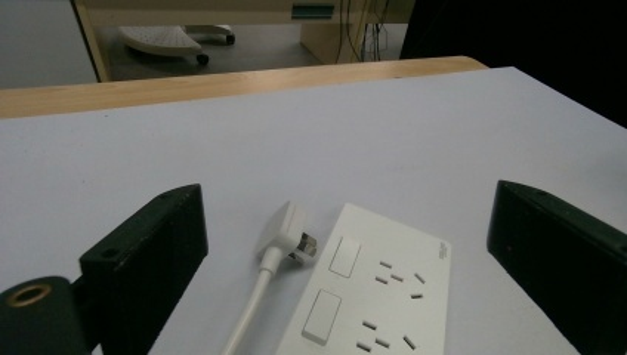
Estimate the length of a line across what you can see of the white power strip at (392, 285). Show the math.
True size ≈ 8.7 cm
Edges: (311, 279), (446, 289)
Apparent size = √((446 − 311)² + (289 − 279)²) = 135 px
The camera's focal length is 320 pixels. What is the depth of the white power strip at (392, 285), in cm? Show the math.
Distance from the camera = focal length × true size / apparent size = 320 × 8.7 / 135 = 20.6 cm
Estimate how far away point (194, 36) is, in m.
1.916
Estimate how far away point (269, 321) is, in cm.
19.8
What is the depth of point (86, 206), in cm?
23.8
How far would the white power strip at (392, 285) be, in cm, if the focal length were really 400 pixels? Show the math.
Distance from the camera = focal length × true size / apparent size = 400 × 8.7 / 135 = 25.8 cm
